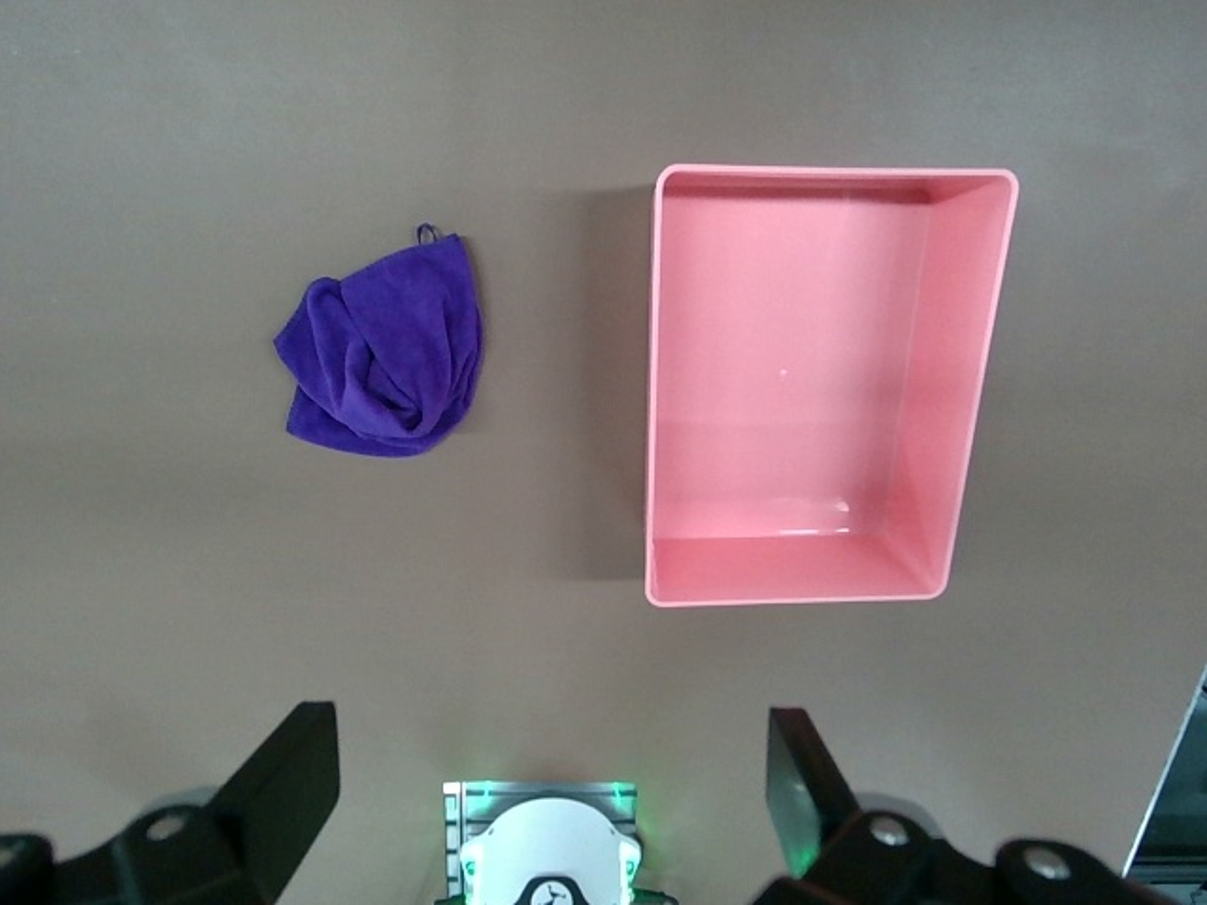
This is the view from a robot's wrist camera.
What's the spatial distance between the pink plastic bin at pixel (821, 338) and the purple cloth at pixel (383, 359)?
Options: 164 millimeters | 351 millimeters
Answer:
351 millimeters
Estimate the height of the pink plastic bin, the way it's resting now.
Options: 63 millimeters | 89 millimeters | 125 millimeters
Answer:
89 millimeters
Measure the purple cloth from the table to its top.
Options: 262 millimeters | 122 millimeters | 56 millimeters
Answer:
56 millimeters
